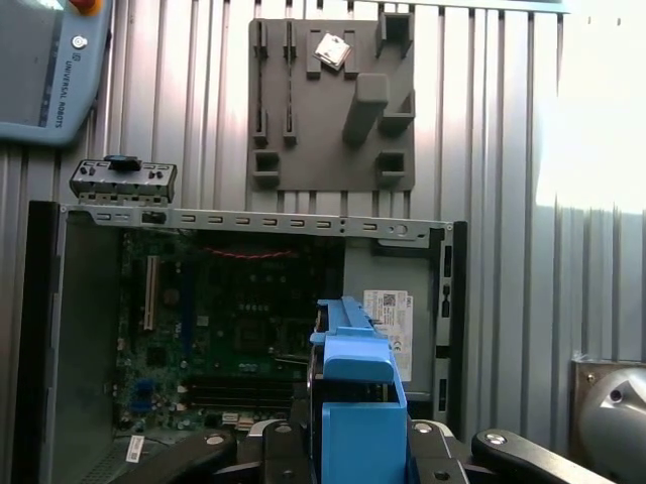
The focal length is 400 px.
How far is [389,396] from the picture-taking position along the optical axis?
0.378ft

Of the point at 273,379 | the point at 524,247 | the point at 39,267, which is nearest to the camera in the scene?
the point at 39,267

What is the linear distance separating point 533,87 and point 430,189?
19.7cm

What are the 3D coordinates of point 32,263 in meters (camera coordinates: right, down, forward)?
(-0.233, 0.013, 0.316)

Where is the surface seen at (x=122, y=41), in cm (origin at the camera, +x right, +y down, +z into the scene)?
(-25.4, -26.1, 50.1)

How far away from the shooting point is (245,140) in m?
0.503

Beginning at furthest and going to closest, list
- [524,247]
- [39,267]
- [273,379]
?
[524,247], [273,379], [39,267]

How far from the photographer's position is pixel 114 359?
463 mm

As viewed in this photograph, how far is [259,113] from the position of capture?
18.80 inches

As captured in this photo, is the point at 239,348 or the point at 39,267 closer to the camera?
the point at 39,267

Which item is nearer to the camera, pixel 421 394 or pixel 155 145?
pixel 421 394

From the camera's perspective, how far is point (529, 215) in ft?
1.694

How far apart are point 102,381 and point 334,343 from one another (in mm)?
416

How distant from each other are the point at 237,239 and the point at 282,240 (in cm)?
3.7

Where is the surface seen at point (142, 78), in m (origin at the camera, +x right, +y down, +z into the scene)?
(-0.228, -0.214, 0.500)

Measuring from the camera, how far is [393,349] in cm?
34.0

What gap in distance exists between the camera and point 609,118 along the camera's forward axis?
52.7 cm

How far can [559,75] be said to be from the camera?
0.525 meters

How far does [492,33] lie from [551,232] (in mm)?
274

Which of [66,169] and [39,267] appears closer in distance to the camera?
[39,267]

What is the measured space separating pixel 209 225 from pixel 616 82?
22.25 inches

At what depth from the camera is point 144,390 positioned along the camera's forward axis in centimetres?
46.6

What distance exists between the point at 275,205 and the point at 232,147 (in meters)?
0.090
